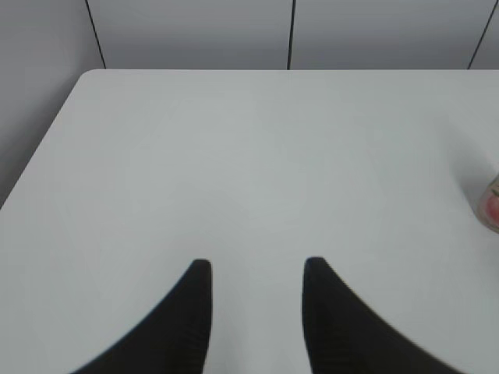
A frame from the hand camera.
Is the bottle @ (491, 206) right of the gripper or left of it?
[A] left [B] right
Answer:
[B] right
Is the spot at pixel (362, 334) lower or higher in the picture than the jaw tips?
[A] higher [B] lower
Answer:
[B] lower
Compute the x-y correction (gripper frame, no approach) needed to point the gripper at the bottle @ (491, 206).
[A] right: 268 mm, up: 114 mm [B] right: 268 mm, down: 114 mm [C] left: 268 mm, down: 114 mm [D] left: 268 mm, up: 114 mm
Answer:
[B] right: 268 mm, down: 114 mm
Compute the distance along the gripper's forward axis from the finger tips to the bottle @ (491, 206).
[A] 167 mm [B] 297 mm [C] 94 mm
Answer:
[B] 297 mm
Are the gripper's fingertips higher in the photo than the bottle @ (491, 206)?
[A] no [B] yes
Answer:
[A] no
